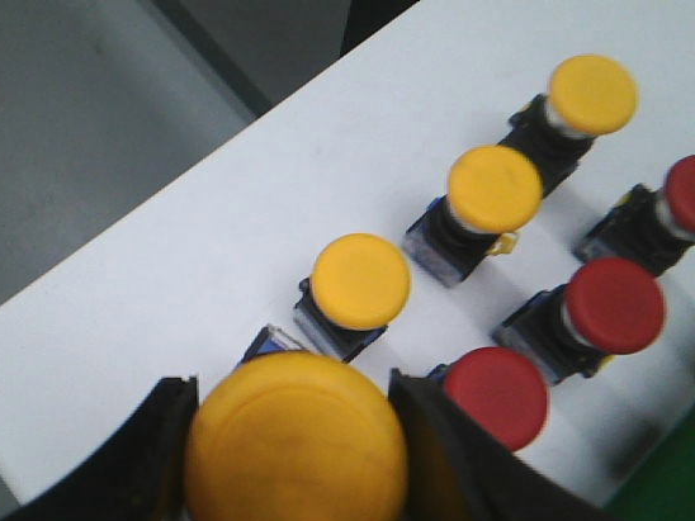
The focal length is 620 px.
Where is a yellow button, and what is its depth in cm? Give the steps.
Position in the image: (296, 455)
Opposite edges: (185, 470), (406, 470)
Size in the image = 406 − 185 = 221 px
Physical size ≈ 3.7 cm
Depth = focal length × physical size / size in the image = 620 × 3.7 / 221 = 10.4 cm
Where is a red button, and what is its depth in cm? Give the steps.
Position in the image: (496, 385)
Opposite edges: (464, 356), (540, 426)
Size in the image = √((540 − 464)² + (426 − 356)²) = 103 px
Physical size ≈ 3.6 cm
Depth = focal length × physical size / size in the image = 620 × 3.6 / 103 = 21.7 cm
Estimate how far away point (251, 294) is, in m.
0.311
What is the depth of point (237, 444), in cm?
10.2
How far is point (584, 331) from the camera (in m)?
0.238
